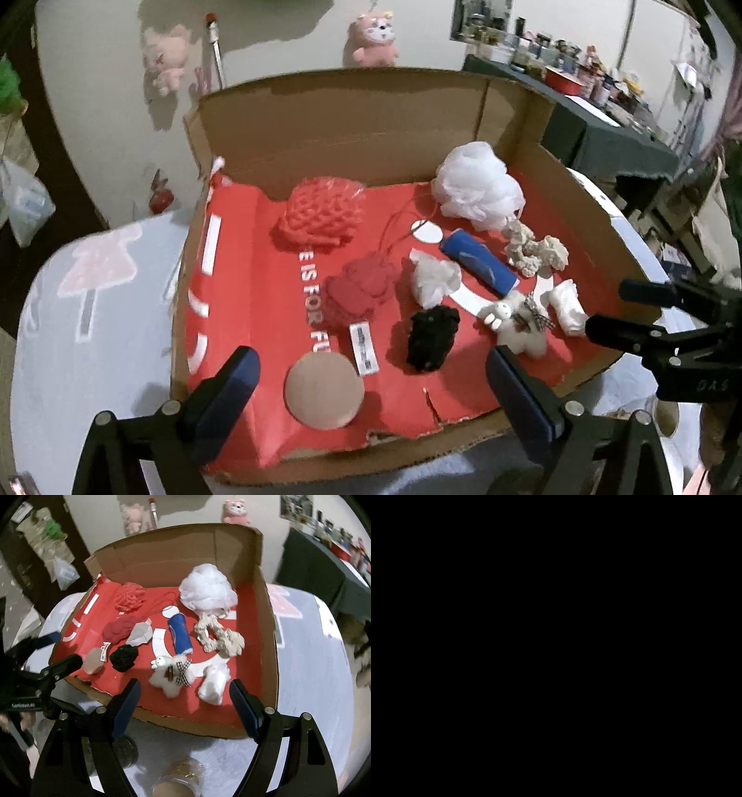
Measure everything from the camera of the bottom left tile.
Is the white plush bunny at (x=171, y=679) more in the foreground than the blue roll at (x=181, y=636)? Yep.
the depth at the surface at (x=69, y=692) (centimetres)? ~21.3 centimetres.
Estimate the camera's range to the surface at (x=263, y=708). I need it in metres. ~0.072 metres.
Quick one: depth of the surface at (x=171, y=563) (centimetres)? ~25.7 centimetres.
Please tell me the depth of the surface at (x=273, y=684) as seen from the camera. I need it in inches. ~4.2 inches.
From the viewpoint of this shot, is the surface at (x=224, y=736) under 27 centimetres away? Yep.
